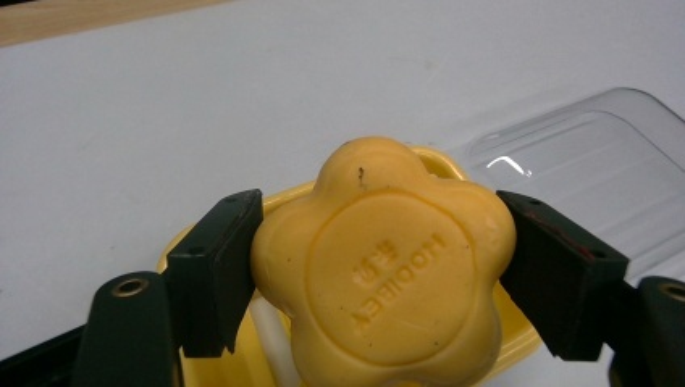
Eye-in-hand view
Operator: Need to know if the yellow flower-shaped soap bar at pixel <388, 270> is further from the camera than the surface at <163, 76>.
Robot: no
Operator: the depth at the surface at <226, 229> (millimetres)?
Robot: 72
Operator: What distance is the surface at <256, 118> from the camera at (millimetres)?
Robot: 210
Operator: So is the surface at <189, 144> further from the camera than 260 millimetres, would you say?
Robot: no
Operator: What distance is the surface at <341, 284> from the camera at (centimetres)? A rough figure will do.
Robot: 7
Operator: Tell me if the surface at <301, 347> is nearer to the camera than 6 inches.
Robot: yes
